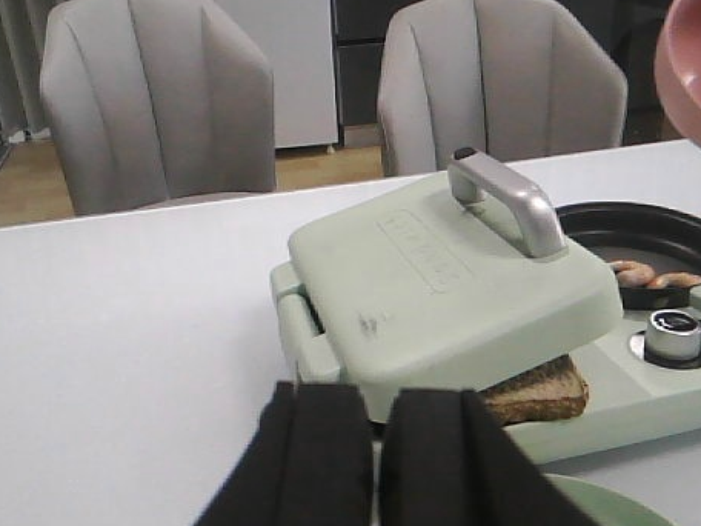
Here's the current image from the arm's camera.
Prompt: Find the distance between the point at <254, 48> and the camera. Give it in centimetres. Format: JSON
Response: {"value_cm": 171.8}

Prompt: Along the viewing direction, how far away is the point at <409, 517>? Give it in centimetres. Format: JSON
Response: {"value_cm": 8.6}

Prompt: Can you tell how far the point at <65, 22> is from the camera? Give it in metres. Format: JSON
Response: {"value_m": 1.617}

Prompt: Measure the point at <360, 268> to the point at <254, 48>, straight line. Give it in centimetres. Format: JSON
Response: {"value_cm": 131.6}

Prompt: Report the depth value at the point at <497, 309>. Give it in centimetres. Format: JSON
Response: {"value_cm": 42.1}

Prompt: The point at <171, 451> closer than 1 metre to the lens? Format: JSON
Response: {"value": true}

